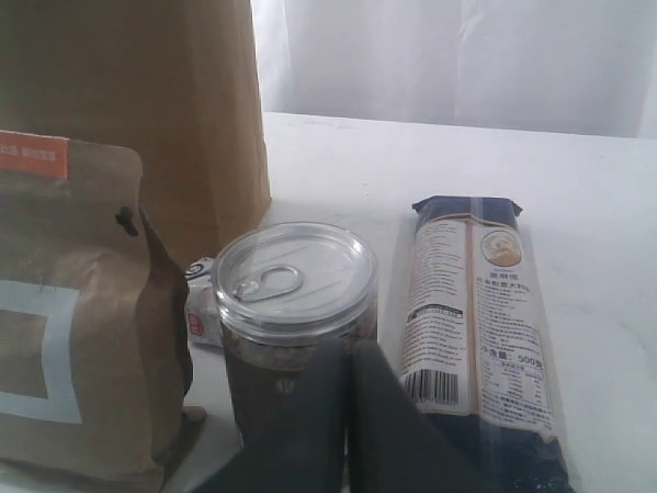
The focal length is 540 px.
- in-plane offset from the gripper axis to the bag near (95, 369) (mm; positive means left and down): (+115, +72)
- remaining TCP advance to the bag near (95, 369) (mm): 113
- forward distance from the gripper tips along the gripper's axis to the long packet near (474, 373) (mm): 170
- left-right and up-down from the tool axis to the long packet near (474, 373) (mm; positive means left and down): (-76, +116)
